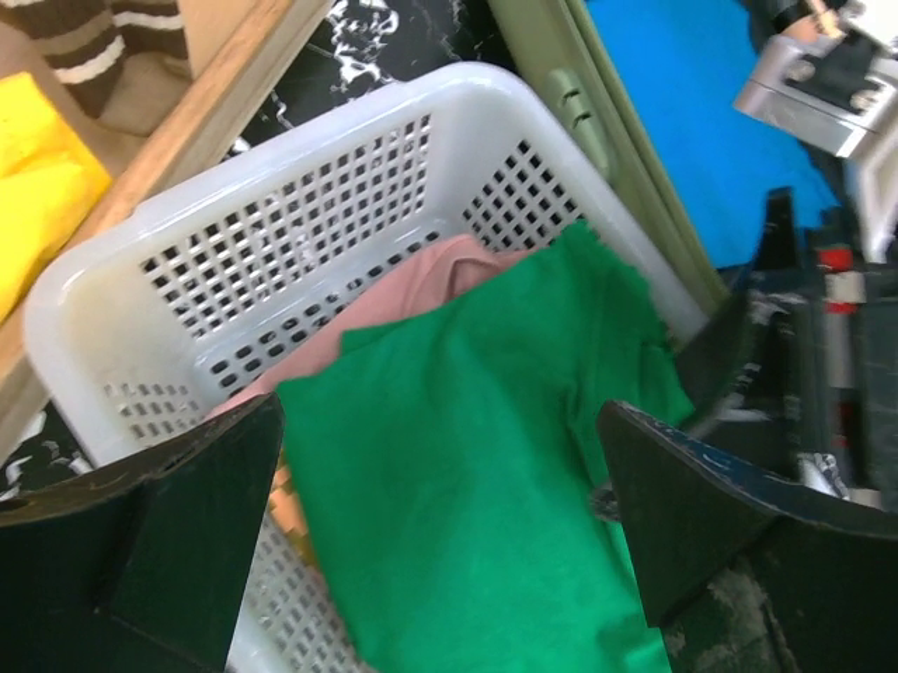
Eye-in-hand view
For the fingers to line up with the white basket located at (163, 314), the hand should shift 13.9 cm to the left.
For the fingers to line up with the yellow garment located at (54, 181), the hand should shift 18.0 cm to the left.
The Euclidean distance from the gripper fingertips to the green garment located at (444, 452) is 11.8 cm.
